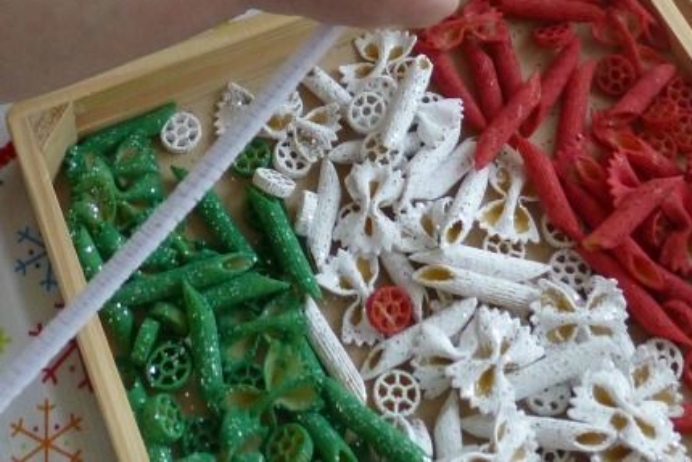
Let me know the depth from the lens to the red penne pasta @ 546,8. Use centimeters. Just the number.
61.6
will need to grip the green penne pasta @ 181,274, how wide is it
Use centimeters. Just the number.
0.9
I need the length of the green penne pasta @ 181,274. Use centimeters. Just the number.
5.0
